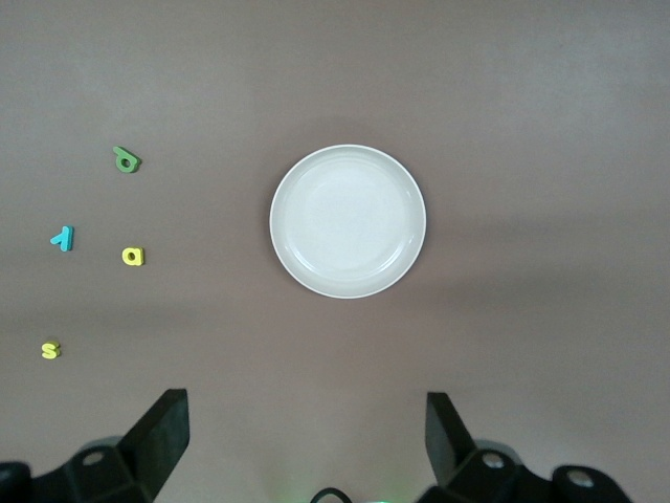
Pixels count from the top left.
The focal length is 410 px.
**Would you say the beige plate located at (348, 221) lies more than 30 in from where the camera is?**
nope

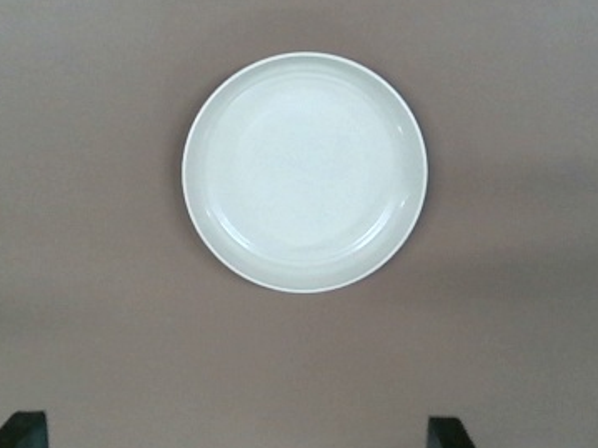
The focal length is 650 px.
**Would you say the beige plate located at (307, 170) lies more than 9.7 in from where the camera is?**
yep

